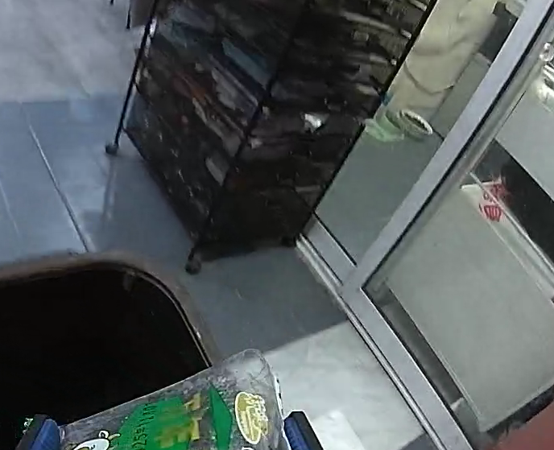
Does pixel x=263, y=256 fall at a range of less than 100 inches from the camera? Yep.
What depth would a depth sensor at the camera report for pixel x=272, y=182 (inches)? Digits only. 43.7
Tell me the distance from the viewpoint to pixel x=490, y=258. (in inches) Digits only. 41.6
